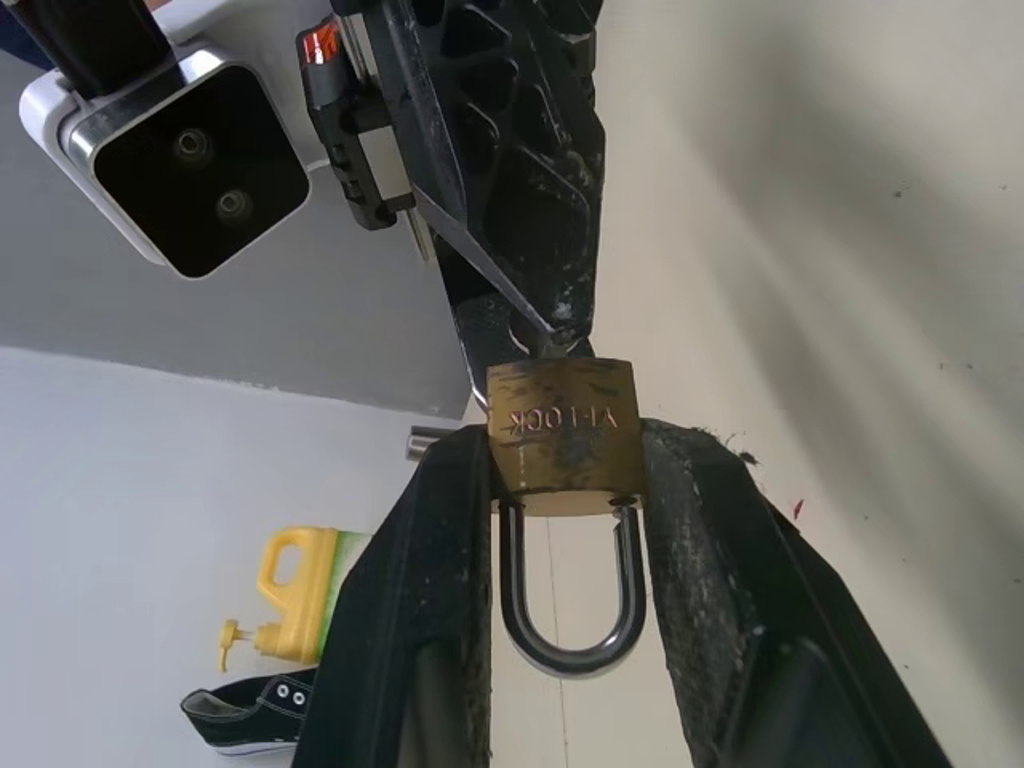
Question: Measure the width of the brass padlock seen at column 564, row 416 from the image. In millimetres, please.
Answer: 22 millimetres

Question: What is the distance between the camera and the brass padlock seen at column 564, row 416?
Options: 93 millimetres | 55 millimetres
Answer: 93 millimetres

